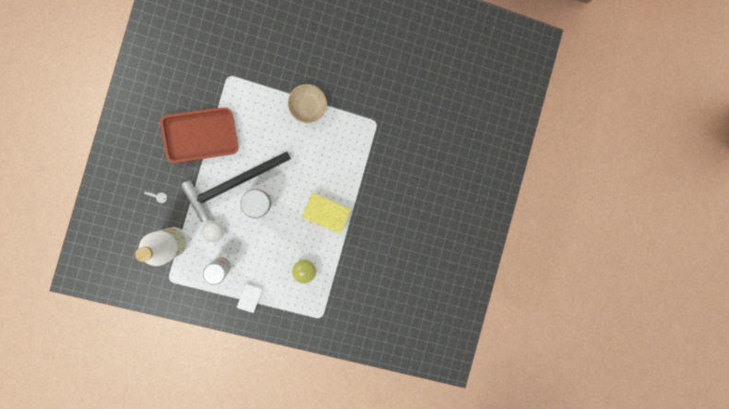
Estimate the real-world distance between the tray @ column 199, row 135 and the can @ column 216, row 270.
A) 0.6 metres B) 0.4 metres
B
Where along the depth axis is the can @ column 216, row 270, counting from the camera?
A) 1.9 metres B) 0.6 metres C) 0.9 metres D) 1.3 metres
D
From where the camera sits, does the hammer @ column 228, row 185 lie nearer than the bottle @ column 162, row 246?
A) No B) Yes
A
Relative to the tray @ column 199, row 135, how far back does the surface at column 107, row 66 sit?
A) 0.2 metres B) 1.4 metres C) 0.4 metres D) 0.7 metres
D
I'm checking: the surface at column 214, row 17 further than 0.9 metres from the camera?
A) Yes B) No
A
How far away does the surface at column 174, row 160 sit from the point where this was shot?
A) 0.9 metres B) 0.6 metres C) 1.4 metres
C
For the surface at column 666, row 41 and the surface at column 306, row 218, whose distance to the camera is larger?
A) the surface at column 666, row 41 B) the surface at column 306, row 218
A
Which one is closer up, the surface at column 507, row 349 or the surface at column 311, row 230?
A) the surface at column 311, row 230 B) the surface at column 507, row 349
A
